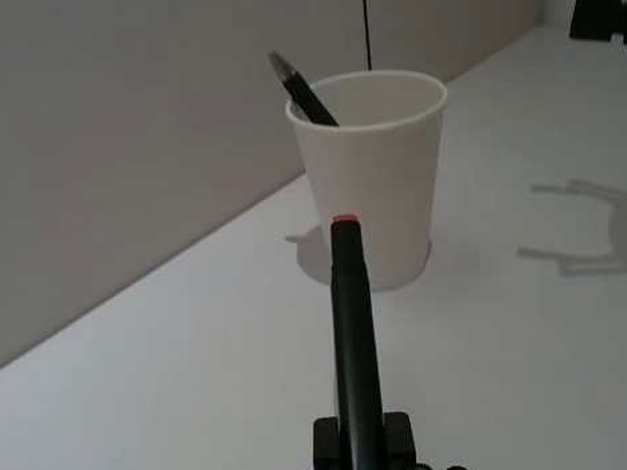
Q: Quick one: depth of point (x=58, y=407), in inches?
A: 11.1 inches.
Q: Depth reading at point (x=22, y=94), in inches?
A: 11.5 inches.
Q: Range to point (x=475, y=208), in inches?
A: 15.6 inches.
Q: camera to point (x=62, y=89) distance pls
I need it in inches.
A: 12.1 inches.
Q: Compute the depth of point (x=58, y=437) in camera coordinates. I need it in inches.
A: 10.5 inches.
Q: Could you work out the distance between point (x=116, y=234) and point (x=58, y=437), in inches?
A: 5.4 inches.
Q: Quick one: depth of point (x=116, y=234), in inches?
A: 14.1 inches.
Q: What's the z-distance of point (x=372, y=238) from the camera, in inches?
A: 12.0 inches.
